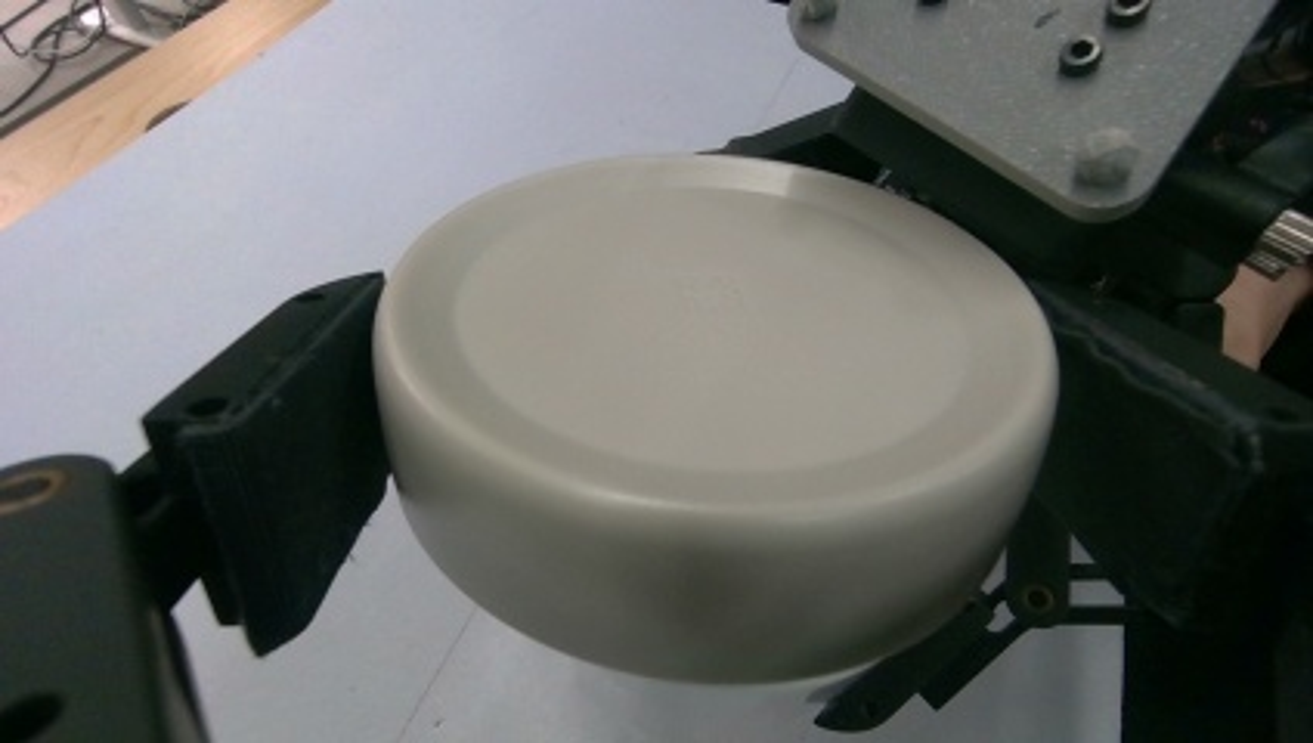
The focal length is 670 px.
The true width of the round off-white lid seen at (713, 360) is 0.070 m.
